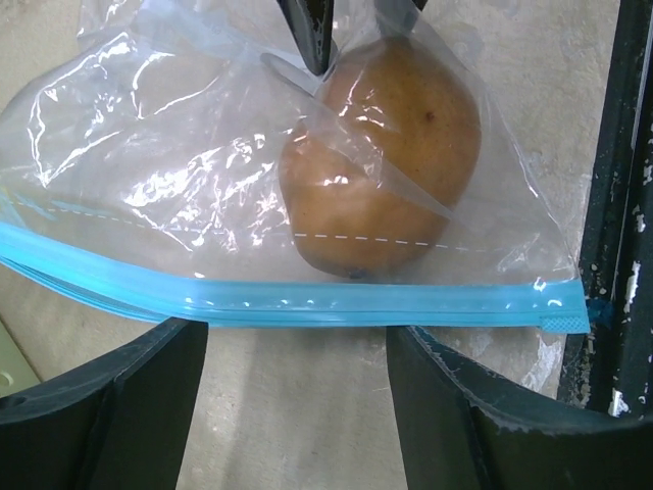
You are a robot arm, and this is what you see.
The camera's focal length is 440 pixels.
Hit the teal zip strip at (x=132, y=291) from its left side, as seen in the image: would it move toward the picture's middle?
yes

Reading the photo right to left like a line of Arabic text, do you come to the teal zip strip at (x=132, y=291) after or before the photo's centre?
after

